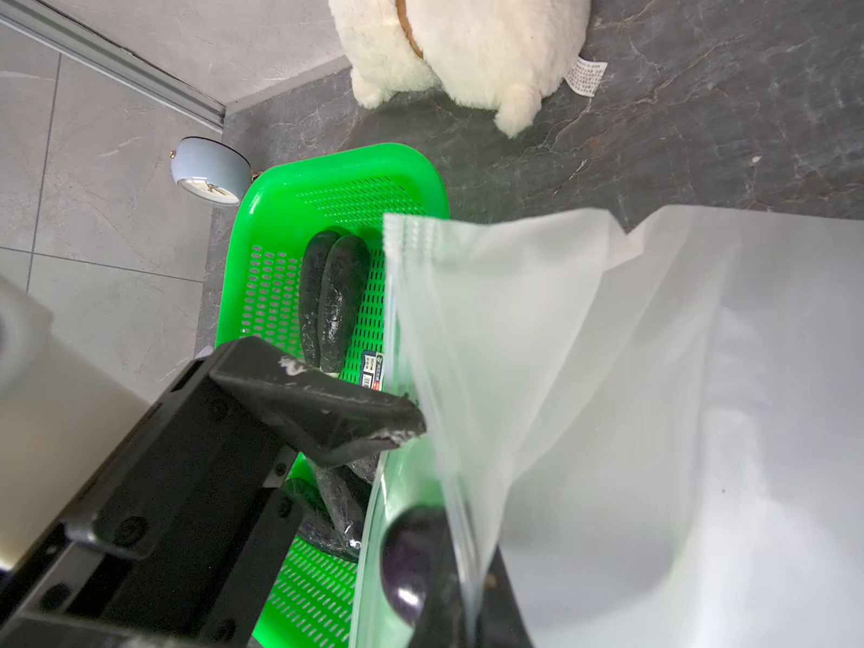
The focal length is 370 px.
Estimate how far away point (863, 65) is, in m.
0.206
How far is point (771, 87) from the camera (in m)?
0.226
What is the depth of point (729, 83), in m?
0.238
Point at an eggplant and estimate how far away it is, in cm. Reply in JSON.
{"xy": [348, 265], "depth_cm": 35.7}
